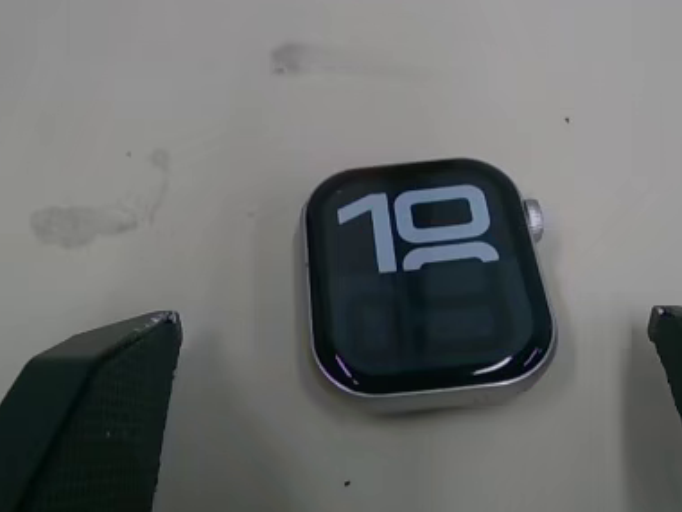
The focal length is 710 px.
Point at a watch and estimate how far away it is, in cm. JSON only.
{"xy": [429, 302], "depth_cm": 10.5}
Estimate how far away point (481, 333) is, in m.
0.102
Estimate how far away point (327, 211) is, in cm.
11.6
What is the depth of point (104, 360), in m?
0.076
